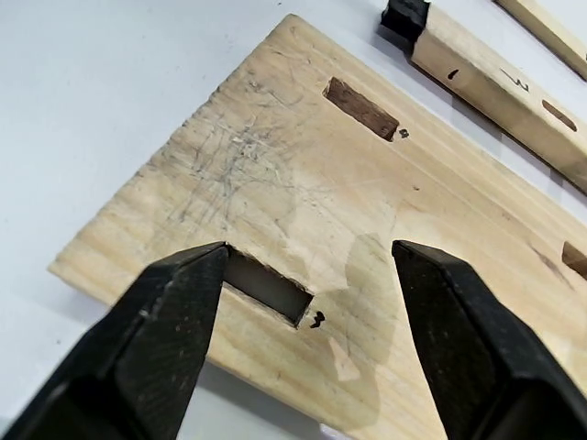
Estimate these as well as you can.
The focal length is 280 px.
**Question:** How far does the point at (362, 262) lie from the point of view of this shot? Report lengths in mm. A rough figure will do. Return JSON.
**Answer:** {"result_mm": 115}

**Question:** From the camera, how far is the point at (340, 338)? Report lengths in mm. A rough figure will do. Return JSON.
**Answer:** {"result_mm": 102}

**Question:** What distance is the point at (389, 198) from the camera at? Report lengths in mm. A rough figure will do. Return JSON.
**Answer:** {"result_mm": 128}

